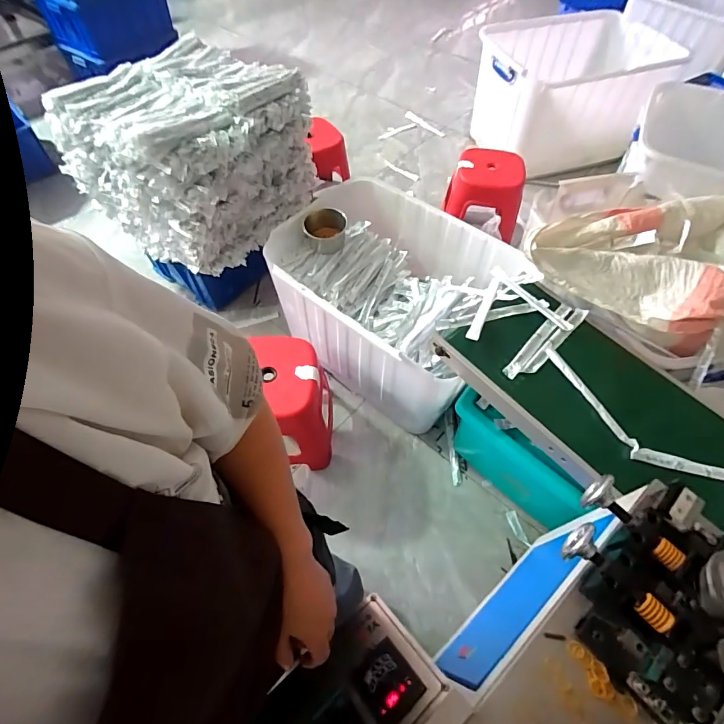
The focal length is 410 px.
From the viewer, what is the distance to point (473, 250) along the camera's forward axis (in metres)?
1.230

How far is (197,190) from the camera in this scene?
1.135 metres

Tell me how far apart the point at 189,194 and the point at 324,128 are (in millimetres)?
760

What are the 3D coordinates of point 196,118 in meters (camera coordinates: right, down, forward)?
(-0.453, -0.667, 1.127)

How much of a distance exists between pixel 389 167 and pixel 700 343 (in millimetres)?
1596

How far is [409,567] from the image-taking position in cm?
111.0

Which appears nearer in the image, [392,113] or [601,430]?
[601,430]

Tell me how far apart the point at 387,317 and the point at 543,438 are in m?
0.562

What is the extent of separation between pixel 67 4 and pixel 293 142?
153.8 centimetres

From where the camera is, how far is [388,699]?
526 mm

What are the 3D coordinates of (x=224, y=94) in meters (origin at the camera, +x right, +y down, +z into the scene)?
(-0.389, -0.759, 1.170)

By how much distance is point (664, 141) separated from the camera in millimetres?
1650

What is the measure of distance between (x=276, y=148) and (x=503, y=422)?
1.064 meters

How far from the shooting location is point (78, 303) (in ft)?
0.565

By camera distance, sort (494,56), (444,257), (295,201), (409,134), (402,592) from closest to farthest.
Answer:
1. (402,592)
2. (444,257)
3. (295,201)
4. (494,56)
5. (409,134)

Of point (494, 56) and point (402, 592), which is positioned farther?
point (494, 56)

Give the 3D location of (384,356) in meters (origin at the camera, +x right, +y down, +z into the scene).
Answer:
(0.054, -0.014, 1.012)

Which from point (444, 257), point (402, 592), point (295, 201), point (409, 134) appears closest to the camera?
point (402, 592)

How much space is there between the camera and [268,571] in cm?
31.9

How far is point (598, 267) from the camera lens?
92.9cm

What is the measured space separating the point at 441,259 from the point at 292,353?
59.4 cm

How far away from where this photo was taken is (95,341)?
17.0cm

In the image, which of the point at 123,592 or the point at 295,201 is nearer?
the point at 123,592
